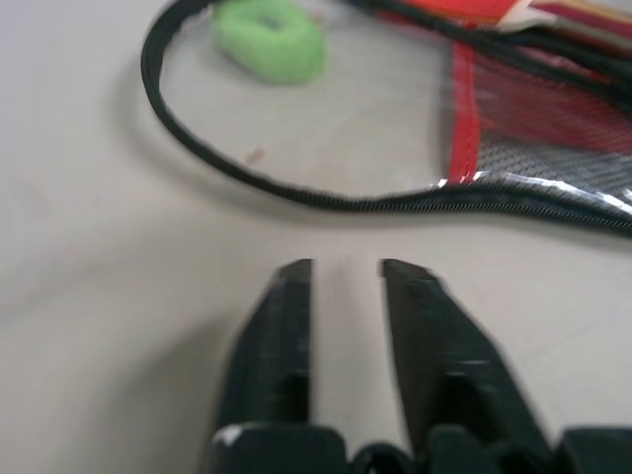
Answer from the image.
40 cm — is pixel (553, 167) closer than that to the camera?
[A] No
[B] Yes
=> B
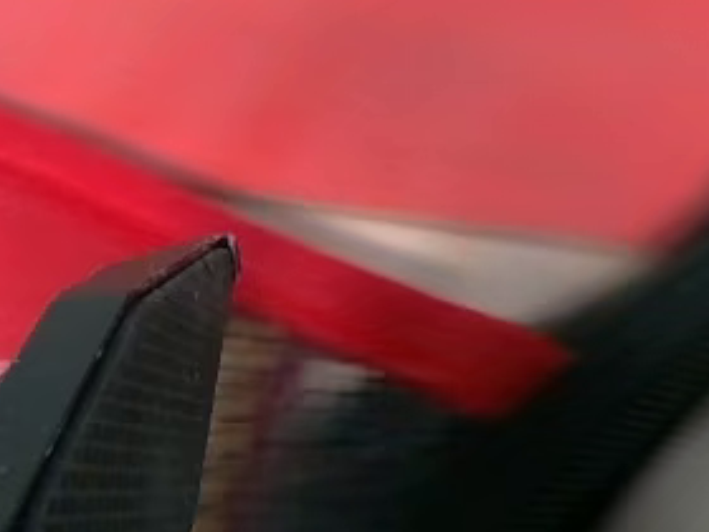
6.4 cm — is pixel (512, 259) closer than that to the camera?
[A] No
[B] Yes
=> A
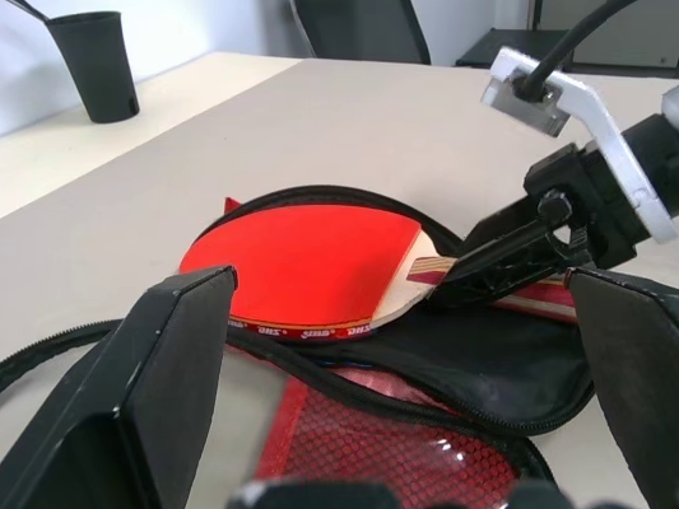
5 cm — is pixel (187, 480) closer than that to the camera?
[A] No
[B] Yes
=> A
